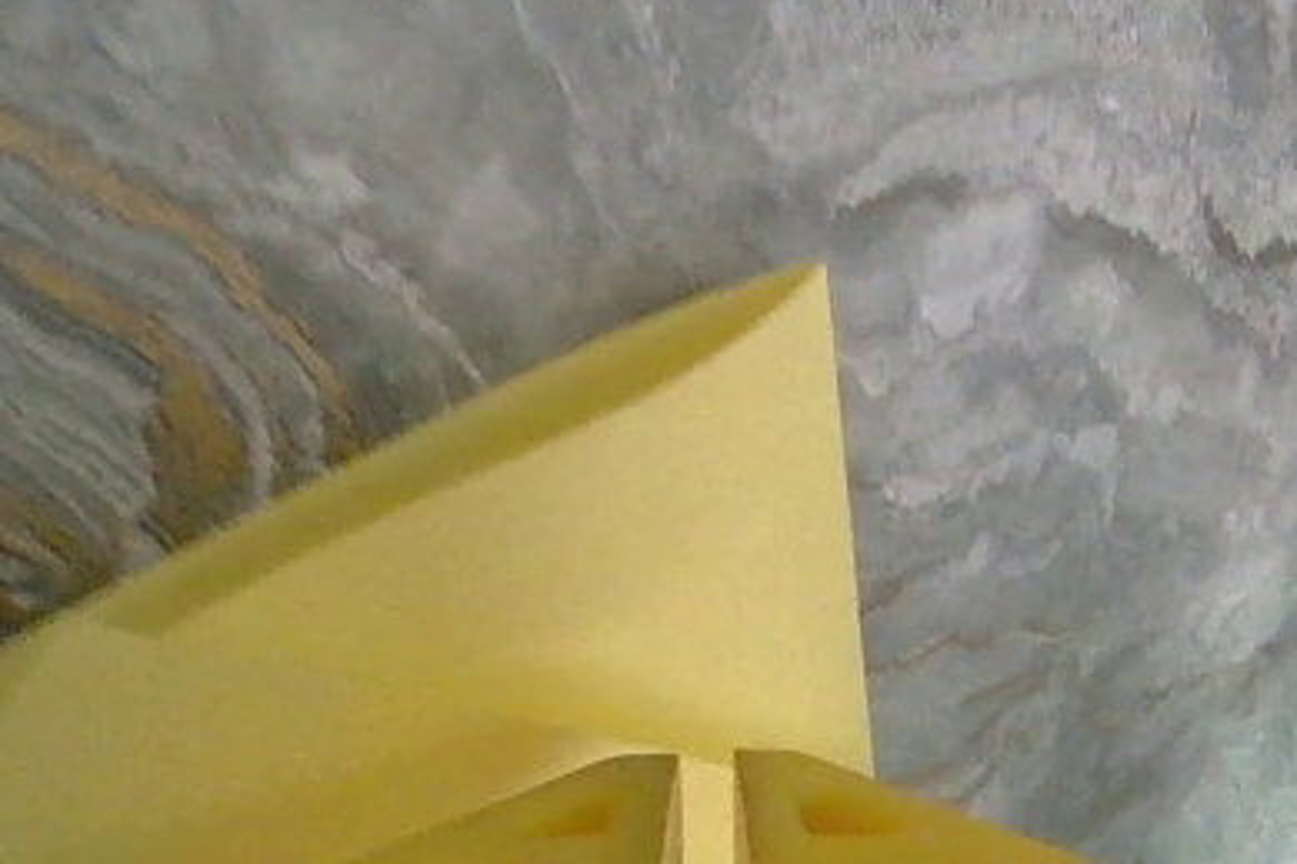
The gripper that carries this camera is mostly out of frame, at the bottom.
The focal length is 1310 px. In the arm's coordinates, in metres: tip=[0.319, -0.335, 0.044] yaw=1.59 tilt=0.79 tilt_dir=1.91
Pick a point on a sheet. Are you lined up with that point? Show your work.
Sheet: pixel (571, 565)
Spot straight below the gripper: (486, 693)
Gap right in the image ≈ 0.009 m
Gap up in the image ≈ 0.009 m
Image right, in the arm's axes = (cos(yaw), sin(yaw)) = (cos(1.59), sin(1.59)) = (-0.019, 1.000)
Image up, in the arm's axes = (-sin(yaw), cos(yaw)) = (-1.000, -0.019)
Move = gap right * image right + gap up * image up = 0.009 * (-0.019, 1.000) + 0.009 * (-1.000, -0.019) = (-0.009, 0.009) m
Goal = tip + move = (0.319, -0.335) + (-0.009, 0.009) = (0.310, -0.326) m
Distance to move = sqrt((-0.009)^2 + 0.009^2) = 0.013 m
Lined up (within 0.02 m)? 0.013 < 0.02, so yes
